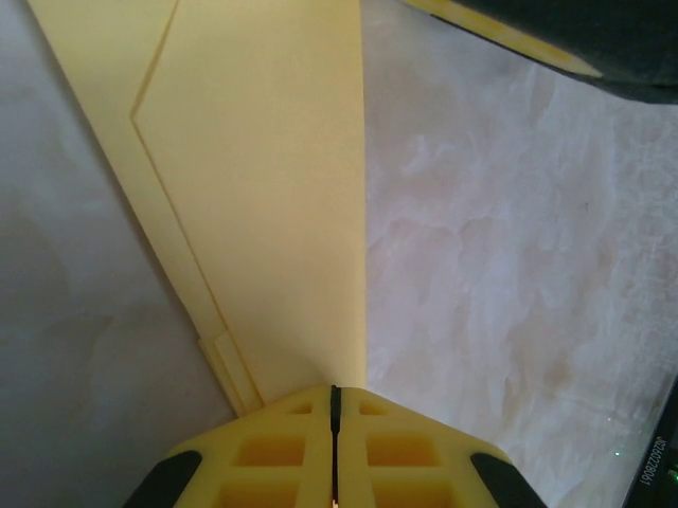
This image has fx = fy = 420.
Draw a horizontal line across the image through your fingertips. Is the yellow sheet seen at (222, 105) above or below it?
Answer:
above
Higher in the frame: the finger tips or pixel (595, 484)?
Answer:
the finger tips
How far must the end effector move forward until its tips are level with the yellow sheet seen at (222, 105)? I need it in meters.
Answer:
0.009 meters
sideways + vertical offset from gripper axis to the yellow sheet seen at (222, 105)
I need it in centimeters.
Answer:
2.0 centimeters to the left, 6.4 centimeters up
